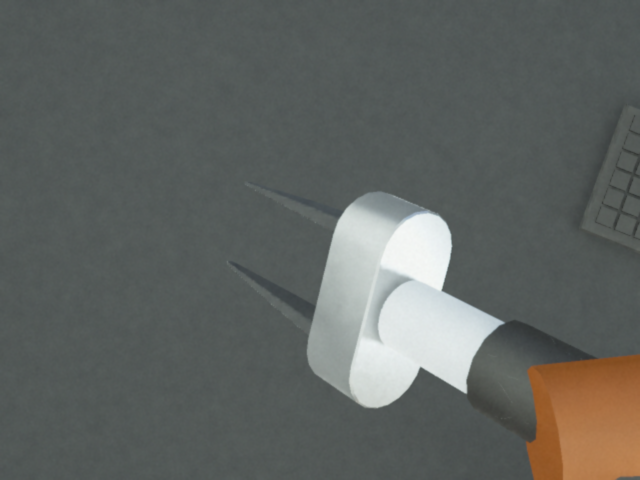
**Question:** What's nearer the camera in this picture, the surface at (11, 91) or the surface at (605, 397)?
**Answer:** the surface at (605, 397)

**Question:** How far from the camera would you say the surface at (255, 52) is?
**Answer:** roughly 882 millimetres

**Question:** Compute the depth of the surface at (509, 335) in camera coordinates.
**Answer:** roughly 432 millimetres

